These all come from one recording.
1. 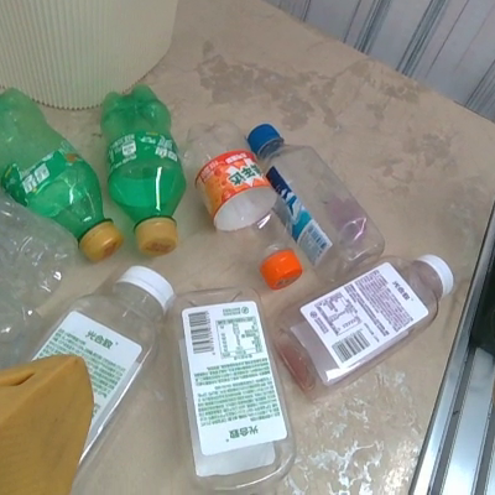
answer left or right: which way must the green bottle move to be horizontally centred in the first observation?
right
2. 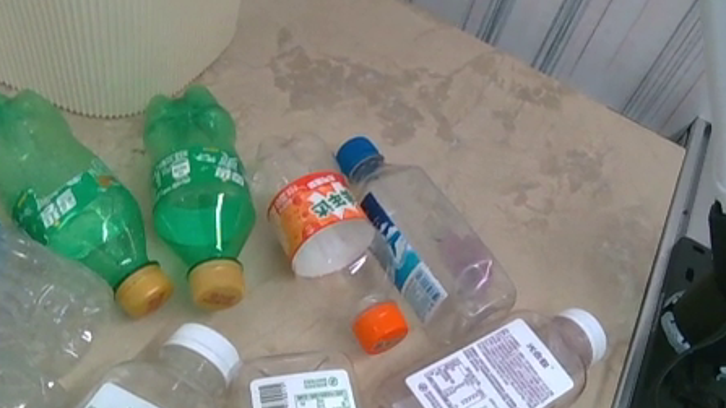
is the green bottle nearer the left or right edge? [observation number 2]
left
